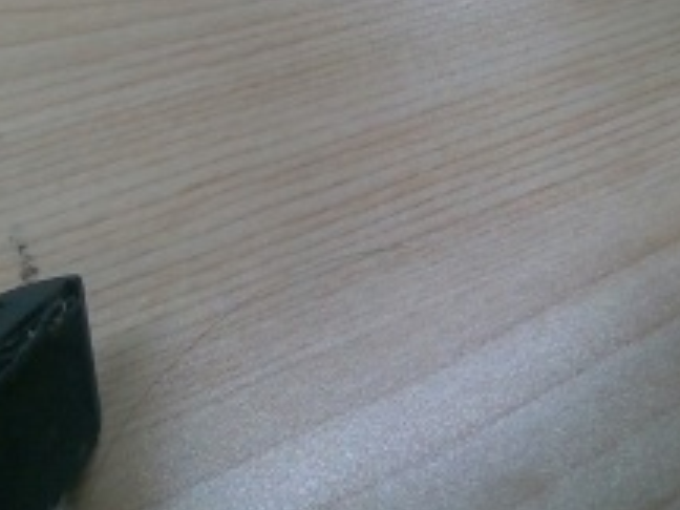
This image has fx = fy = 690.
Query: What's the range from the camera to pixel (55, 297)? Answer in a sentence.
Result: The depth of pixel (55, 297) is 3.1 inches.
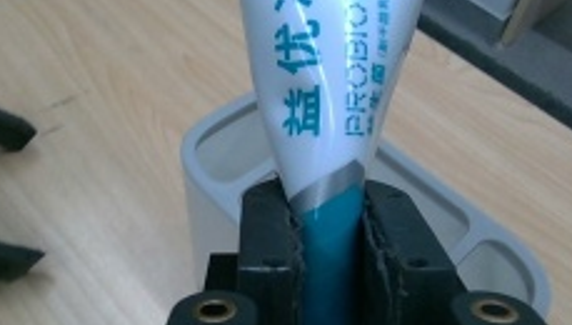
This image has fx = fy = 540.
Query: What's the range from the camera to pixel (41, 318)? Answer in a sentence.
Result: The depth of pixel (41, 318) is 11.3 inches.
